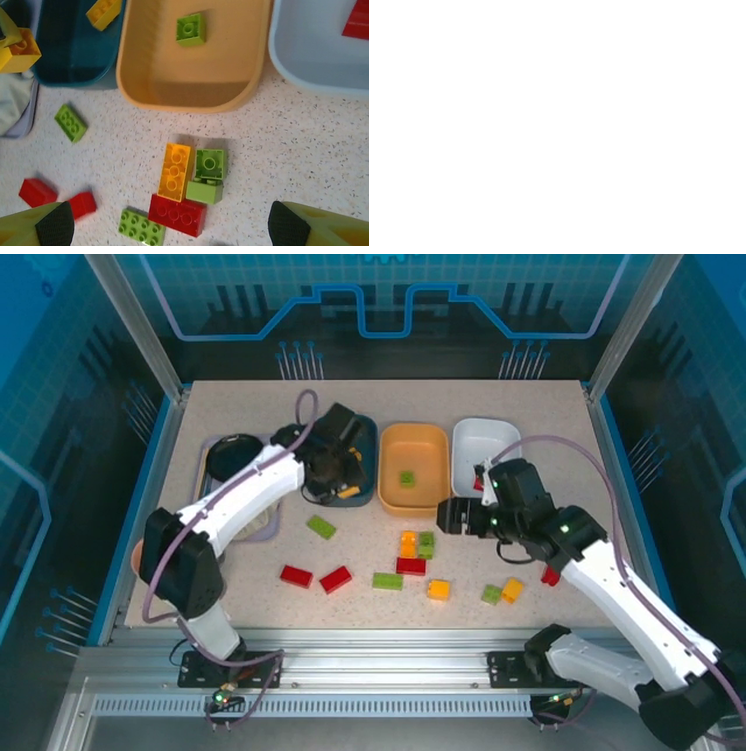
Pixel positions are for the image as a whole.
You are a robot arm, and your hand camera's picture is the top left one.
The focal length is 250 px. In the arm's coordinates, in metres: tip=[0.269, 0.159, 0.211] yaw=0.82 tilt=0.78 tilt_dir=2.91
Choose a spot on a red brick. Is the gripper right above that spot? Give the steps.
Red brick: pixel (178, 215)
Spot straight below the gripper: (252, 186)
Gap right in the picture ≈ -0.080 m
Gap up in the picture ≈ -0.033 m
Picture right, in the arm's axes = (cos(yaw), sin(yaw)) = (cos(0.82), sin(0.82)) = (0.682, 0.731)
Picture up, in the arm's axes = (-sin(yaw), cos(yaw)) = (-0.731, 0.682)
Move = gap right · picture right + gap up · picture up = -0.080 · (0.682, 0.731) + (-0.033) · (-0.731, 0.682) = (-0.030, -0.081) m
New position = tip + move = (0.269, 0.159) + (-0.030, -0.081) = (0.239, 0.078) m
Length of the move = √((-0.030)² + (-0.081)²) = 0.086 m
Lined up (within 0.02 m)? 0.086 ≥ 0.02, so no
